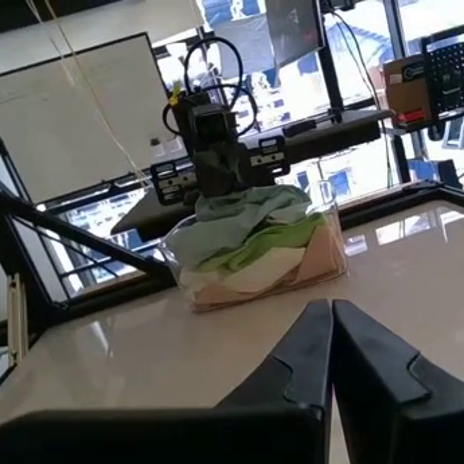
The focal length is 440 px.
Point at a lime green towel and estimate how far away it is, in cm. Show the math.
Position in the image: (289, 236)
Edge pixels: (198, 268), (323, 223)
Span in pixels = √((323 − 198)² + (268 − 223)²) = 133 px
Actual span ≈ 18.0 cm
Depth = focal length × actual span / span in pixels = 440 × 18.0 / 133 = 59.5 cm
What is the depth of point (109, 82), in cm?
298.3
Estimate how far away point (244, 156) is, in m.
0.575
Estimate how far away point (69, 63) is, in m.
2.893
